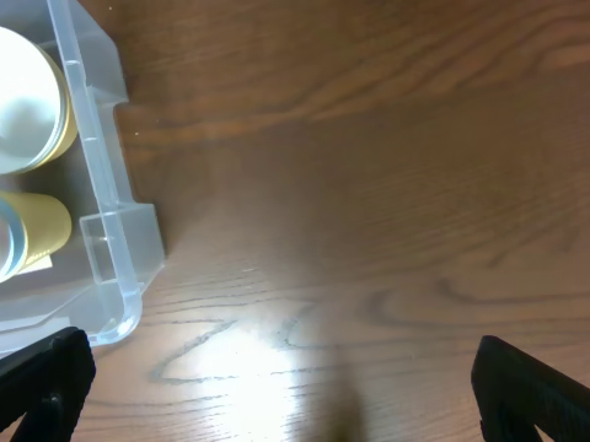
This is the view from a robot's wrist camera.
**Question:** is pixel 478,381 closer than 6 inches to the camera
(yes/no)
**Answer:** yes

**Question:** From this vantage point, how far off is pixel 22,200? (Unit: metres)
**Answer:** 0.319 metres

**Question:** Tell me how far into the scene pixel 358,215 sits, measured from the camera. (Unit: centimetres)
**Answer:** 40.0 centimetres

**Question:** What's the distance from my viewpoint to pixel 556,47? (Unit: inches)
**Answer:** 15.1 inches

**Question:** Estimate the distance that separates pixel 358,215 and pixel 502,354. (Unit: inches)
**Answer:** 12.5 inches

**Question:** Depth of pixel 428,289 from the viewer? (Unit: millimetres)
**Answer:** 410 millimetres

